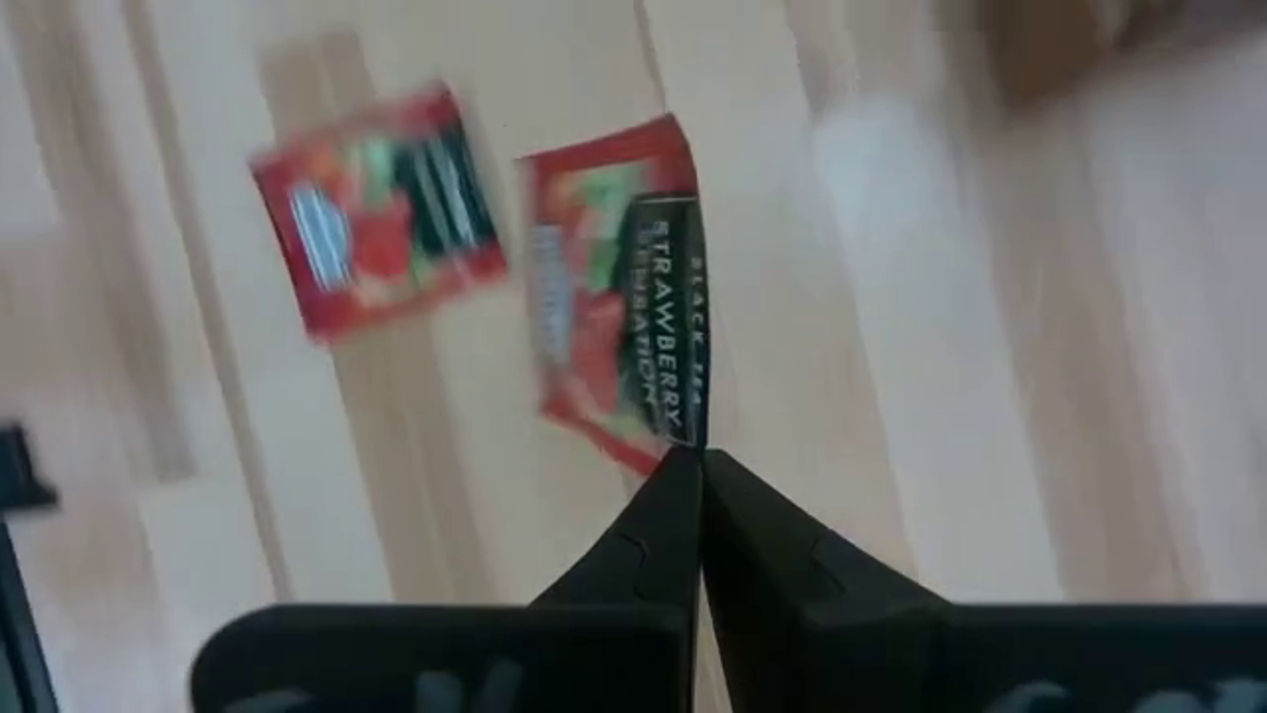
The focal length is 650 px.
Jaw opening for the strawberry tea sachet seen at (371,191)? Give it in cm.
7.3
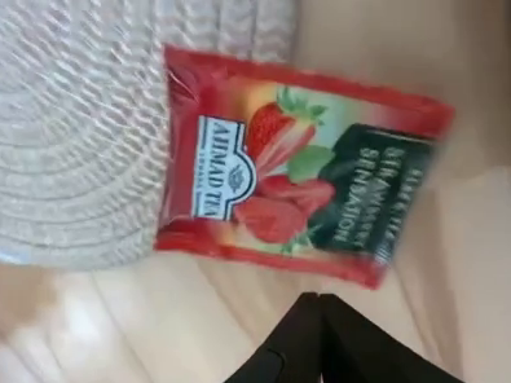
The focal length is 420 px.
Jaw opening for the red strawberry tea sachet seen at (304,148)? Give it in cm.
7.1
